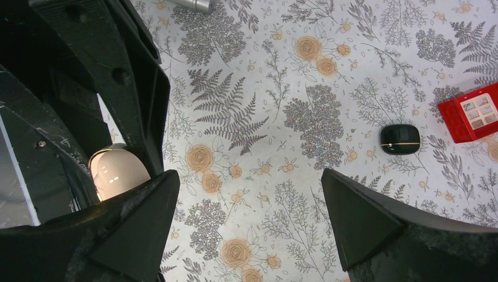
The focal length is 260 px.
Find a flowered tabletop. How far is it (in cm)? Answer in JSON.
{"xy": [329, 117], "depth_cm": 38.3}
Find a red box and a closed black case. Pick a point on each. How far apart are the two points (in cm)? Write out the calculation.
Red box: pixel (470, 114), depth ≈ 37.9 cm
Closed black case: pixel (399, 138), depth ≈ 35.4 cm
Offset across the image ≈ 12.8 cm
Depth offset = 37.9 - 35.4 = 2.5 cm
Straight-line distance = sqrt(offset across the image^2 + depth offset^2) = sqrt(12.8^2 + 2.5^2) = 13.0 cm
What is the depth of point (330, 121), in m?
0.382
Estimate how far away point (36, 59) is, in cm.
12.9
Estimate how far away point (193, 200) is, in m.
0.372
